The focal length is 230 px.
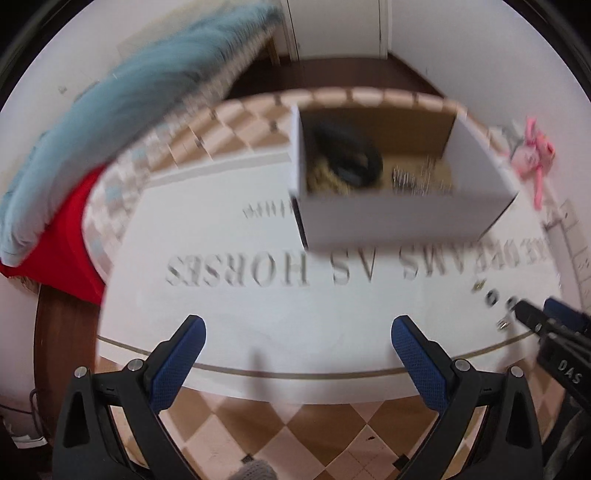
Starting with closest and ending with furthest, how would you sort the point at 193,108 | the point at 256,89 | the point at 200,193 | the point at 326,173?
the point at 326,173, the point at 200,193, the point at 193,108, the point at 256,89

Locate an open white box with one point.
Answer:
(399, 218)

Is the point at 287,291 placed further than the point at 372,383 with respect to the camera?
Yes

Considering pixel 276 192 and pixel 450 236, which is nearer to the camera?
pixel 450 236

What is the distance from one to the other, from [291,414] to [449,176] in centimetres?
28.6

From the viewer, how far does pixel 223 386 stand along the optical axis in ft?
0.502

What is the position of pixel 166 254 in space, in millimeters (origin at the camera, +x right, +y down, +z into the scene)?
(-142, 4, 218)

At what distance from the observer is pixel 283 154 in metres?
0.257

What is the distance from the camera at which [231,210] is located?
0.229 m

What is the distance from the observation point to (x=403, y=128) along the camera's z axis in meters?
0.197

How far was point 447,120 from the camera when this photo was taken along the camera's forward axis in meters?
0.176

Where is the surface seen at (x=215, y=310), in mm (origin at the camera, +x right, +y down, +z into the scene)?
(-71, 52, 183)

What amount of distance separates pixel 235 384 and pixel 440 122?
32.0cm

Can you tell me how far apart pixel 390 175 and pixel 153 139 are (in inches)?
15.94

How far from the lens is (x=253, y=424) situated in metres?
0.137

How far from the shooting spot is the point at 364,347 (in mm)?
155

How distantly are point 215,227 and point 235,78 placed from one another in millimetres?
677

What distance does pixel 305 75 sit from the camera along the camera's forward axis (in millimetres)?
1319
